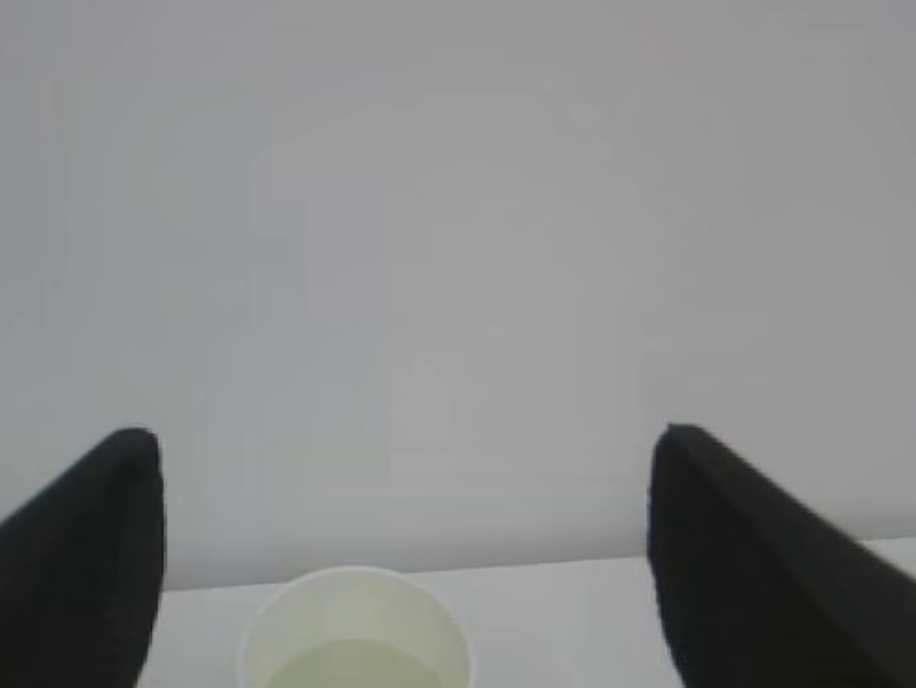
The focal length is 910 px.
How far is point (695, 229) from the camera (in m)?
0.469
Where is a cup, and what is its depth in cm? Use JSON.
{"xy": [335, 623], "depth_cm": 37.4}
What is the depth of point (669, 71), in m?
0.431
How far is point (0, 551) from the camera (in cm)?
8.3
